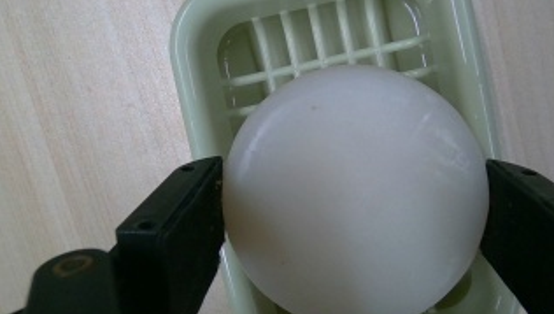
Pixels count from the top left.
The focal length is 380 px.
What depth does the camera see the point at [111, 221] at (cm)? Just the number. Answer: 15.3
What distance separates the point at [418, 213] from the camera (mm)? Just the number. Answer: 72
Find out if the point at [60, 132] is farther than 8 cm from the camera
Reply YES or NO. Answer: YES
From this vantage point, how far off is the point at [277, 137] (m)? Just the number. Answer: 0.076
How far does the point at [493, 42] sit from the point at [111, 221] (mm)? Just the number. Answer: 157
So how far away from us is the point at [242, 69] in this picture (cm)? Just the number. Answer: 12.6
